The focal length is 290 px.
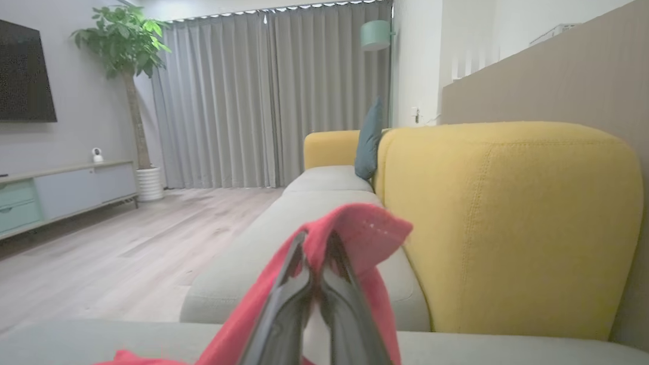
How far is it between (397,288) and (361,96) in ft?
10.698

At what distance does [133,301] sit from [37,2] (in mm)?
2767

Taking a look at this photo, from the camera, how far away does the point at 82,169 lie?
7.474 ft

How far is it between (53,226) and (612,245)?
3.352 meters

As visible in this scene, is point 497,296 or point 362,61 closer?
point 497,296

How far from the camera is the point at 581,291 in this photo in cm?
48.4

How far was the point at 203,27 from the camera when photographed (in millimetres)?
3667

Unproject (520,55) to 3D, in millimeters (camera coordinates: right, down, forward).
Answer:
(587, -380, 933)

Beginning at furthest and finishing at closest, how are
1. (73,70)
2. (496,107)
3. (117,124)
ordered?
(117,124) → (73,70) → (496,107)

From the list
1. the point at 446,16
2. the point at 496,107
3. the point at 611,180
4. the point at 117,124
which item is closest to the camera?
the point at 611,180

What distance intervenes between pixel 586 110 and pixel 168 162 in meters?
4.231

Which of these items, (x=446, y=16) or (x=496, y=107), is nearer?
(x=496, y=107)

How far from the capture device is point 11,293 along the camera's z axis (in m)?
1.266

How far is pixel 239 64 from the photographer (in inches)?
145.21

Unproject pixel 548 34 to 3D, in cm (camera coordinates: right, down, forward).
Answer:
(62.8, -41.4, 86.8)

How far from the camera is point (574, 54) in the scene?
0.694 m

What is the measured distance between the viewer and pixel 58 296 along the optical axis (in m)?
1.233

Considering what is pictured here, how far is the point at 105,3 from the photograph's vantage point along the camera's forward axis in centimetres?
310.3

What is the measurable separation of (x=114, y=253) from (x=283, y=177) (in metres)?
2.293

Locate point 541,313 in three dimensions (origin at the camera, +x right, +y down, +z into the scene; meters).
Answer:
(0.381, 0.230, 0.496)

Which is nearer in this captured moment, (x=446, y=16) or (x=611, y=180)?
(x=611, y=180)

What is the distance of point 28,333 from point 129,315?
0.721 metres

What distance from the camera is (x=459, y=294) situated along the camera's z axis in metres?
0.533
